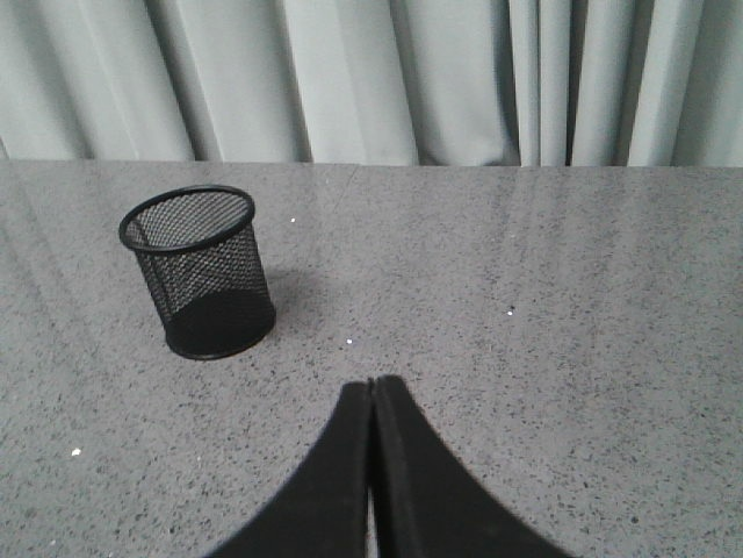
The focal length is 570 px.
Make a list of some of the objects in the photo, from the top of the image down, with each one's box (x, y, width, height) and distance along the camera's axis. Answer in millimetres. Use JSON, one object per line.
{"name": "white curtain", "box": [0, 0, 743, 166], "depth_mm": 610}
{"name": "black mesh pen holder", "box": [120, 185, 155, 174], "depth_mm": 358}

